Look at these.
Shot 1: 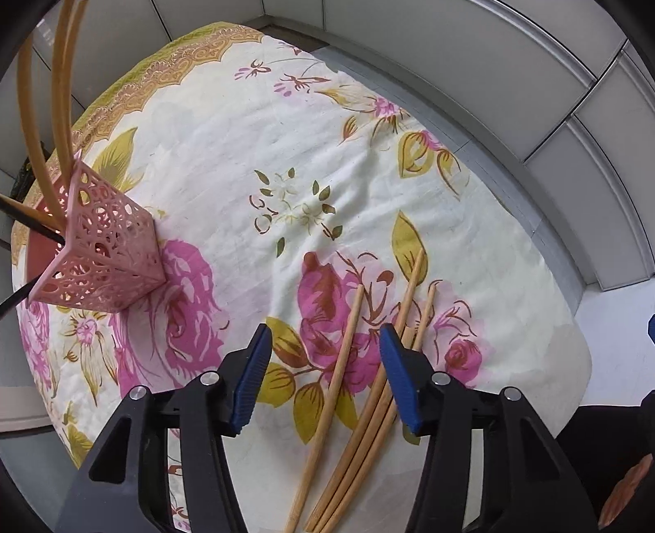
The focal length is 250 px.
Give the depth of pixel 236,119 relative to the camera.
approximately 20.1 cm
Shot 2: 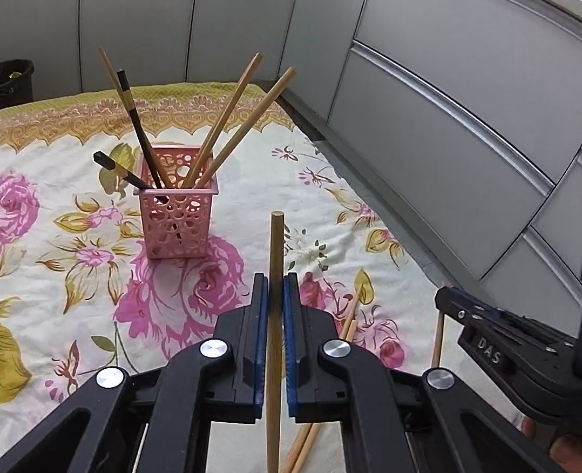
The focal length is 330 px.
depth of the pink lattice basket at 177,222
approximately 31.2 cm
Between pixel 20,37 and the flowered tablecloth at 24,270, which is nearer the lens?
the flowered tablecloth at 24,270
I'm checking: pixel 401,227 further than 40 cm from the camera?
yes
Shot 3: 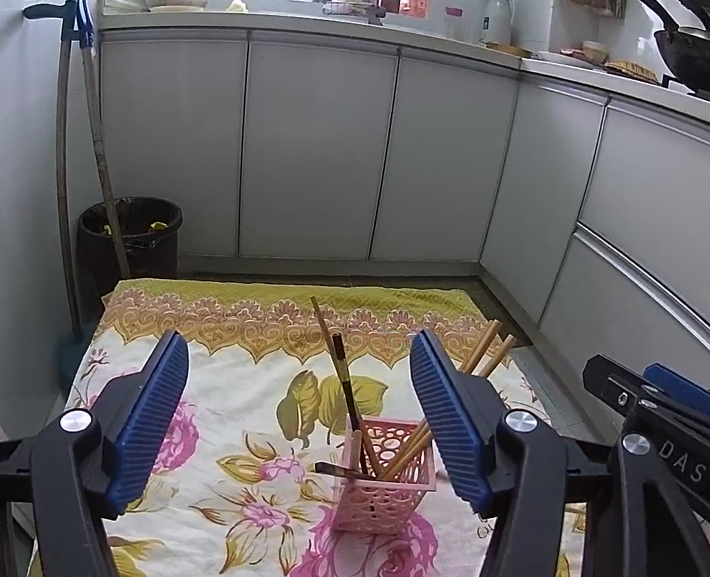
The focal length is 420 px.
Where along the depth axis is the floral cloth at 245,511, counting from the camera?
approximately 36.2 cm
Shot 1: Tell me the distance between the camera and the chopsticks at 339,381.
approximately 14.8 cm
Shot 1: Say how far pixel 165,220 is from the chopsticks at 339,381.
approximately 18.6 cm
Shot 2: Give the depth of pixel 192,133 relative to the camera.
approximately 51.3 cm
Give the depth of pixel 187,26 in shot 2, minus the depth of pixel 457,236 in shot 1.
78.5 cm
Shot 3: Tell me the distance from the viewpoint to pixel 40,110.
approximately 57.9 cm
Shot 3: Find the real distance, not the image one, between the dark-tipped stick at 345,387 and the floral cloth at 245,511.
approximately 16.4 cm
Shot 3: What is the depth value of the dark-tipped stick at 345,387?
approximately 35.1 cm
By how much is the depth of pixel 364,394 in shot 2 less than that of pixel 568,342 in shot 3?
93.0 cm
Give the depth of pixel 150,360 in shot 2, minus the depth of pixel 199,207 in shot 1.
8.6 cm
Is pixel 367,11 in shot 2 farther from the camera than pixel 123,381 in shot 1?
yes
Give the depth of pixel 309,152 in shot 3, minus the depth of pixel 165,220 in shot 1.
91.8 cm
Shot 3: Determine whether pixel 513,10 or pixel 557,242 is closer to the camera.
pixel 557,242
